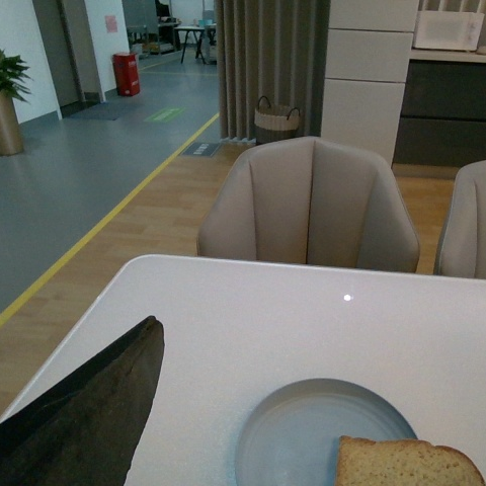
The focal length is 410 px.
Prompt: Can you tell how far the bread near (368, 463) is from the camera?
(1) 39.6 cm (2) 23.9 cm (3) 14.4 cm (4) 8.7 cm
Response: (1) 39.6 cm

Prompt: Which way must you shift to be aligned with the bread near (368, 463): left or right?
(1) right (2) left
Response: (1) right

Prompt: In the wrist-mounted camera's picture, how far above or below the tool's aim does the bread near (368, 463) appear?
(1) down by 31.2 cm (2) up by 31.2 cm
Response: (1) down by 31.2 cm

